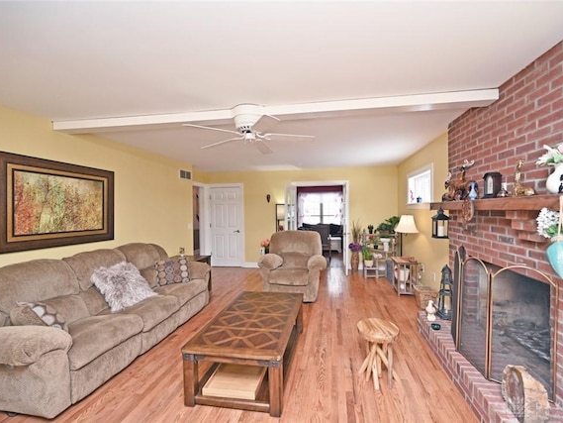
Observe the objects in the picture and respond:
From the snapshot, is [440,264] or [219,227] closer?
[440,264]

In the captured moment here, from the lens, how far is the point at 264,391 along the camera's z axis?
6.44 ft

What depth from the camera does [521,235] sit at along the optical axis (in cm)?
163

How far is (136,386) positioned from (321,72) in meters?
2.69

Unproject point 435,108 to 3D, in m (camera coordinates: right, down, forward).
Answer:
(1.34, -0.89, 2.23)

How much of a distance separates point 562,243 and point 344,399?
161cm

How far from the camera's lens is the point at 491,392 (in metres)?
1.56

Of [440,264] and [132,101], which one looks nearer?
[132,101]

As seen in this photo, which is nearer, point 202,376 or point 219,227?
point 202,376

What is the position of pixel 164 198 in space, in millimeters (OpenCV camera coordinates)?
(-1959, -218, 4606)

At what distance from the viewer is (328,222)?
29.3 ft

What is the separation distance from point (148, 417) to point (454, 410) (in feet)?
6.55

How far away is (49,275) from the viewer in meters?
2.46

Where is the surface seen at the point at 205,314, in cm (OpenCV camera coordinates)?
(-97, 133, 350)

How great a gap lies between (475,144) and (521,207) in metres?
1.12

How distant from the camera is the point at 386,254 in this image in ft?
16.8

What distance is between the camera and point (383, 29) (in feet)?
4.51

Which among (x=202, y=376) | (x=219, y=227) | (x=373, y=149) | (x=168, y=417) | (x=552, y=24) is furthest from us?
(x=219, y=227)

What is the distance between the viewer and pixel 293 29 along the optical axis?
1.39 m

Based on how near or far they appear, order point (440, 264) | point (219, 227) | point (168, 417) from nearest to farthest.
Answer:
point (168, 417) → point (440, 264) → point (219, 227)

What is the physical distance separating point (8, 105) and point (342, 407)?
367 cm

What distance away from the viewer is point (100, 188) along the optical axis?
3418mm

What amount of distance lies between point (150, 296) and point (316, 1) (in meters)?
3.05
